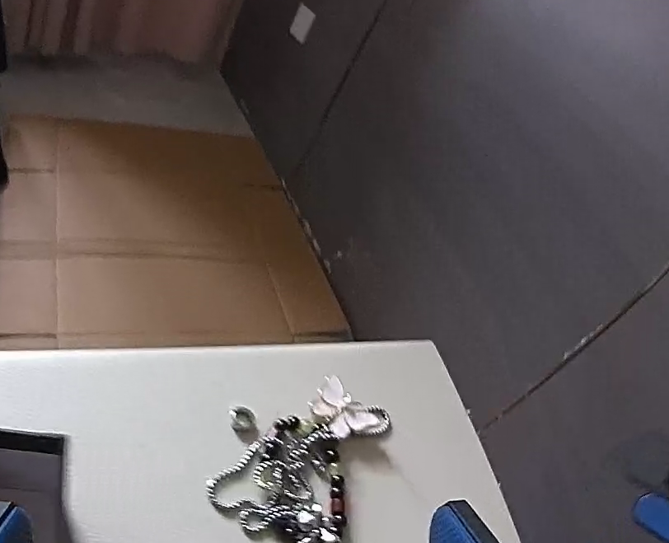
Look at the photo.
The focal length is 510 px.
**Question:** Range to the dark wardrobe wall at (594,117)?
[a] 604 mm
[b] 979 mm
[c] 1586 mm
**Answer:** a

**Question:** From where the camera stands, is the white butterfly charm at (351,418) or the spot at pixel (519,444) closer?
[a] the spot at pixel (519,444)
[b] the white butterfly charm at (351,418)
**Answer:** b

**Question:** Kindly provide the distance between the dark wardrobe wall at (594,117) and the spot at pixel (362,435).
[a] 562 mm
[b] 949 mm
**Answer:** a

